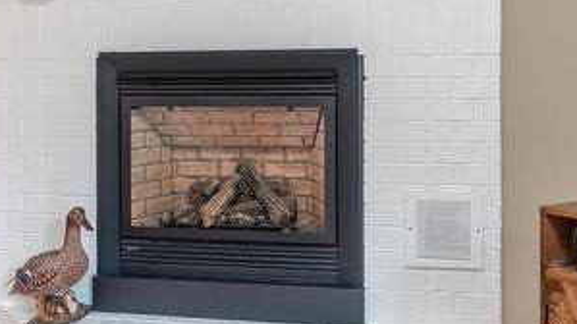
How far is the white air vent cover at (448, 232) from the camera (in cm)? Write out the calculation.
Endpoints: (405, 233), (483, 233)
Physical size ≈ 25.6 cm
Size in pixels = 483 - 405 = 78 px
Focal length ≈ 750 px
Distance = focal length · physical size / size in pixels = 750 · 25.6 / 78 = 246.2 cm
